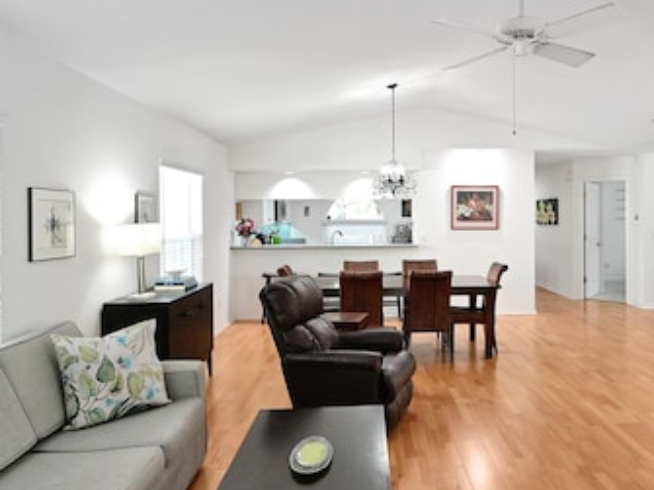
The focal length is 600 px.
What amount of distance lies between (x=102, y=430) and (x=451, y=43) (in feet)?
12.1

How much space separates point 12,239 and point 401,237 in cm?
575

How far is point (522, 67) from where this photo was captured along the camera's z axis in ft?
18.1

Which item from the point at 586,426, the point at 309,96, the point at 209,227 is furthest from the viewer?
the point at 209,227

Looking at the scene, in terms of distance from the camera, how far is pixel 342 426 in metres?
2.93

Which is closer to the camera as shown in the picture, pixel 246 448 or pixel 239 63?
pixel 246 448

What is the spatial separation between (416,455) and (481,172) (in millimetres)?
5398

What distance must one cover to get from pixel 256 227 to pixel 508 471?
5.97 meters

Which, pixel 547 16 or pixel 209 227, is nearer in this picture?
pixel 547 16

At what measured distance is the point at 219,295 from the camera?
794 centimetres

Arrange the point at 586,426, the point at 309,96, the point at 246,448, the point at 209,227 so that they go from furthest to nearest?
the point at 209,227 → the point at 309,96 → the point at 586,426 → the point at 246,448

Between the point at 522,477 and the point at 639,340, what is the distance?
4054 millimetres

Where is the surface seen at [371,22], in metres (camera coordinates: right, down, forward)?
(0.32, -1.51, 3.98)

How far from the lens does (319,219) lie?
8672 mm

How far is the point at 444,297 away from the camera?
5802 millimetres

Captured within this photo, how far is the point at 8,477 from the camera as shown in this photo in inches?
102

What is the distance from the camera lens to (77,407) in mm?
3185

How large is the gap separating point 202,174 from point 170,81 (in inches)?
100.0

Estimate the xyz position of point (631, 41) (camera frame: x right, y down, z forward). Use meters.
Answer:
(2.28, -1.52, 4.14)

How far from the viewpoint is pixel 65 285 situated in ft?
13.6

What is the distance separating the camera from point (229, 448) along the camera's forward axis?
395 cm

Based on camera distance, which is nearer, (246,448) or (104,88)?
(246,448)

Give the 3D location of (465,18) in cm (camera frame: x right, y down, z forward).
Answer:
(96, -156, 394)
